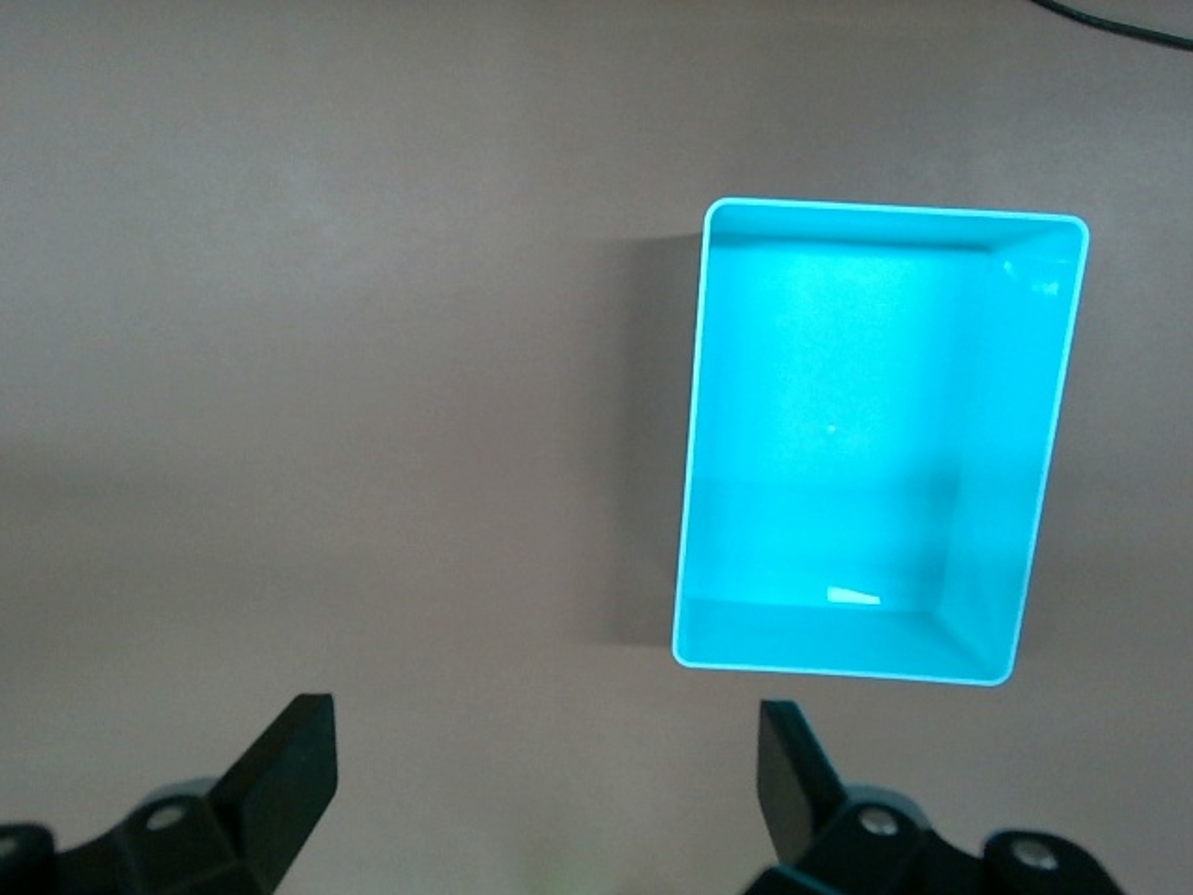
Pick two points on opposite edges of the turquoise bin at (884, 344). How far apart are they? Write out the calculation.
True size ≈ 25.1 cm
Opposite edges: (690, 426), (1049, 454)
Apparent size = √((1049 − 690)² + (454 − 426)²) = 360 px
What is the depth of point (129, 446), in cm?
60.4
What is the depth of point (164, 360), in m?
0.589
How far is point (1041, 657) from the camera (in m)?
0.608
